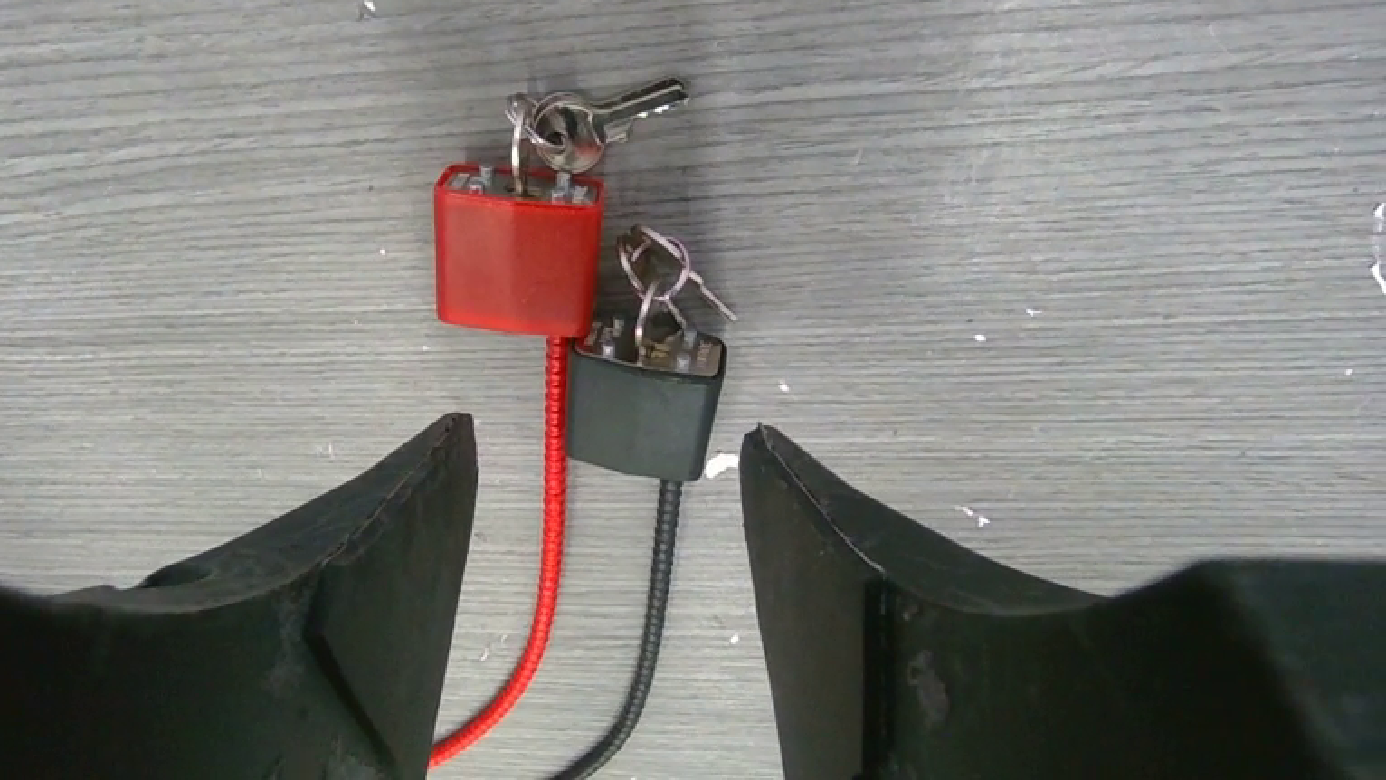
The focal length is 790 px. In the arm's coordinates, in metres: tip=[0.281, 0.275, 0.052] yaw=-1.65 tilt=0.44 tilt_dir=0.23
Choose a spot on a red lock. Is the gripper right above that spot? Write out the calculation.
Red lock: at (520, 237)
Spot straight below the gripper: (624, 379)
Offset right in the image ≈ -0.020 m
Offset up in the image ≈ 0.034 m
Image right, in the arm's axes = (cos(yaw), sin(yaw)) = (cos(-1.65), sin(-1.65)) = (-0.079, -0.997)
Image up, in the arm's axes = (-sin(yaw), cos(yaw)) = (0.997, -0.079)
Move = offset right × image right + offset up × image up = -0.020 × (-0.079, -0.997) + 0.034 × (0.997, -0.079) = (0.035, 0.017) m
Goal = tip + move = (0.281, 0.275) + (0.035, 0.017) = (0.316, 0.292) m
Distance to move = √(0.035² + 0.017²) = 0.039 m
Lined up (within 0.02 m)? 0.039 ≥ 0.02, so no
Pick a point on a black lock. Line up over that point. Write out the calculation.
Black lock: at (648, 373)
Spot straight below the gripper: (624, 379)
Offset right in the image ≈ 0.005 m
Offset up in the image ≈ 0.001 m
Image right, in the arm's axes = (cos(yaw), sin(yaw)) = (cos(-1.65), sin(-1.65)) = (-0.079, -0.997)
Image up, in the arm's axes = (-sin(yaw), cos(yaw)) = (0.997, -0.079)
Move = offset right × image right + offset up × image up = 0.005 × (-0.079, -0.997) + 0.001 × (0.997, -0.079) = (0.001, -0.005) m
Goal = tip + move = (0.281, 0.275) + (0.001, -0.005) = (0.282, 0.270) m
Distance to move = √(0.001² + (-0.005)²) = 0.005 m
Lined up before the move (within 0.02 m)? 0.005 < 0.02, so yes
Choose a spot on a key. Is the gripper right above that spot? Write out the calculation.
Key: at (578, 123)
Spot straight below the gripper: (624, 379)
Offset right in the image ≈ -0.011 m
Offset up in the image ≈ 0.052 m
Image right, in the arm's axes = (cos(yaw), sin(yaw)) = (cos(-1.65), sin(-1.65)) = (-0.079, -0.997)
Image up, in the arm's axes = (-sin(yaw), cos(yaw)) = (0.997, -0.079)
Move = offset right × image right + offset up × image up = -0.011 × (-0.079, -0.997) + 0.052 × (0.997, -0.079) = (0.053, 0.007) m
Goal = tip + move = (0.281, 0.275) + (0.053, 0.007) = (0.334, 0.282) m
Distance to move = √(0.053² + 0.007²) = 0.053 m
Lined up (within 0.02 m)? 0.053 ≥ 0.02, so no
